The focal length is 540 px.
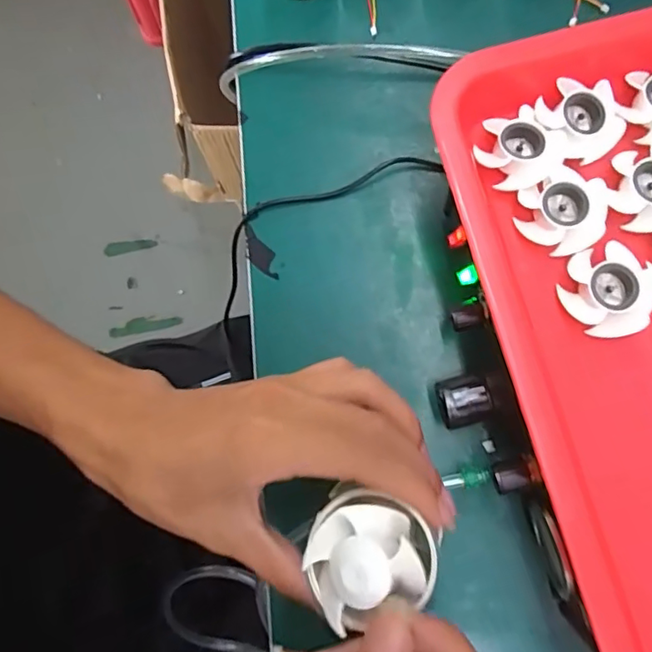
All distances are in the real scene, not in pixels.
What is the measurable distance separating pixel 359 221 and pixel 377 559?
0.691 ft

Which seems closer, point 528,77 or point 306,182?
point 528,77

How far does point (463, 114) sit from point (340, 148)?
0.11 meters

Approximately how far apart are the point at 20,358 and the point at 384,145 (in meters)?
0.24

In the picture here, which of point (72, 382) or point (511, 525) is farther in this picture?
point (511, 525)

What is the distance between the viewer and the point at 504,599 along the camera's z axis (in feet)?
1.02

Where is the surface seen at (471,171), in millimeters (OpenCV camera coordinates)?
(77, -82, 276)

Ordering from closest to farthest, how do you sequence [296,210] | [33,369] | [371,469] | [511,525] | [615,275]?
[371,469]
[615,275]
[33,369]
[511,525]
[296,210]

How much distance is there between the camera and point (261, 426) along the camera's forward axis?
0.22 m

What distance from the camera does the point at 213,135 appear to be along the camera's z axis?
0.71 meters

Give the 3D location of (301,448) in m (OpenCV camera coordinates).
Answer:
(-0.009, 0.047, 0.221)

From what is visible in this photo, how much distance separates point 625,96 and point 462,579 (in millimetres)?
282

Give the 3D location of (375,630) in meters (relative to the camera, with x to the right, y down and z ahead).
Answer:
(0.018, 0.105, 0.202)

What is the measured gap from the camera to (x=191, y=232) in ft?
3.74

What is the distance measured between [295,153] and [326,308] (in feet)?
0.36

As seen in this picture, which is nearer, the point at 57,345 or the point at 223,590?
the point at 57,345

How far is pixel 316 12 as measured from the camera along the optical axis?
457 mm

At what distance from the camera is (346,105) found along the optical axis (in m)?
0.37

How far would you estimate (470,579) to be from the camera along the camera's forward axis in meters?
0.32

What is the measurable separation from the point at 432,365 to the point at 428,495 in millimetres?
124

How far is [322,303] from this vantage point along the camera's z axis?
0.35 m

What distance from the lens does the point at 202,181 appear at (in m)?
0.83

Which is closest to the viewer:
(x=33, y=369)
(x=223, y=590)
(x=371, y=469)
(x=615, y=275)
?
(x=371, y=469)
